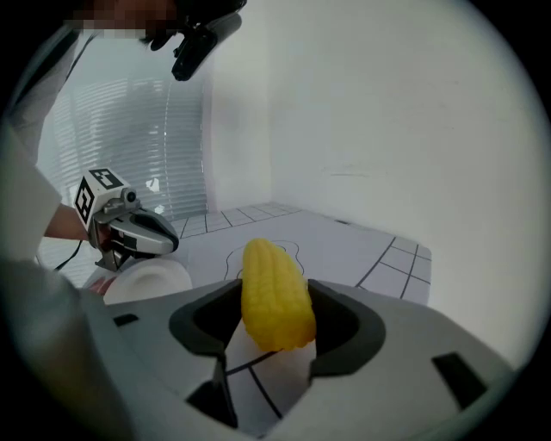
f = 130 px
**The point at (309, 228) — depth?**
11.9 in

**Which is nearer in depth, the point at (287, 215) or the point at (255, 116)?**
the point at (287, 215)

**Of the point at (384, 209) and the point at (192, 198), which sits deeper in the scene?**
the point at (192, 198)

